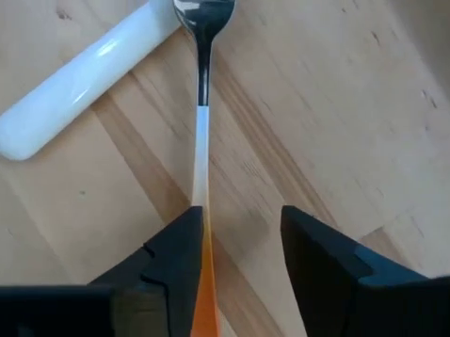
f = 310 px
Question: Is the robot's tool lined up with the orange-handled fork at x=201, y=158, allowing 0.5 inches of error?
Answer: no

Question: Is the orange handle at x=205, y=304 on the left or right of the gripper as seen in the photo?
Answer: I'm going with left.

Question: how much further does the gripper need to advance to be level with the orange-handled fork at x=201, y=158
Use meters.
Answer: 0.010 meters or so.

